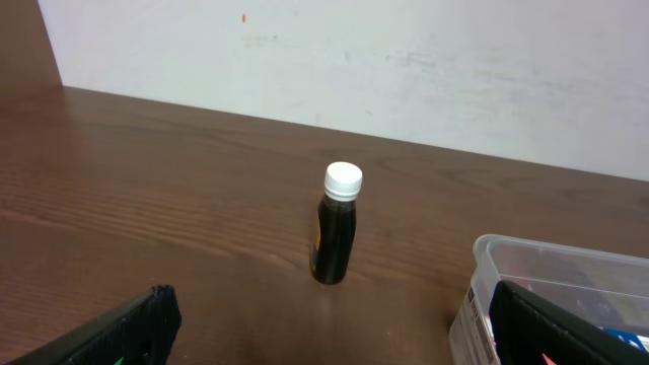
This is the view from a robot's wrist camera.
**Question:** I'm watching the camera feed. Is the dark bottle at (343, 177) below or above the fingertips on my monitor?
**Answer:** The dark bottle at (343, 177) appears above the fingertips in the picture.

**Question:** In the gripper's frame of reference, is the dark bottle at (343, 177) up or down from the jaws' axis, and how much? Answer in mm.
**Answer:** Go 38 mm down.

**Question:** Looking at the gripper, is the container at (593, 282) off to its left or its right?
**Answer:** I'd say right.

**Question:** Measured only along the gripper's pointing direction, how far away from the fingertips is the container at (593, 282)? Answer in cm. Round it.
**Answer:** Around 12 cm forward.

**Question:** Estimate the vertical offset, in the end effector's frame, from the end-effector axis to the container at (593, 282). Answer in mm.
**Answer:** Go 105 mm down.

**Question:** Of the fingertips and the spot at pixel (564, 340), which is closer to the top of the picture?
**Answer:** The fingertips are nearer the top of the picture than the spot at pixel (564, 340).

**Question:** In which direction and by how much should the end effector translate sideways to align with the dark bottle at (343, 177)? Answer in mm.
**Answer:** About 13 mm right, I think.

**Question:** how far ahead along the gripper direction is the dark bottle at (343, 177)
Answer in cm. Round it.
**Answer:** Looks like 16 cm.

